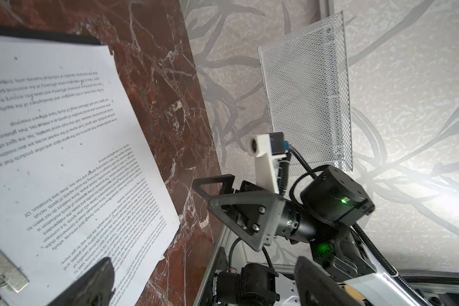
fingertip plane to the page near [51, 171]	9.8 cm
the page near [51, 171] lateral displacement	left: 14.9 cm
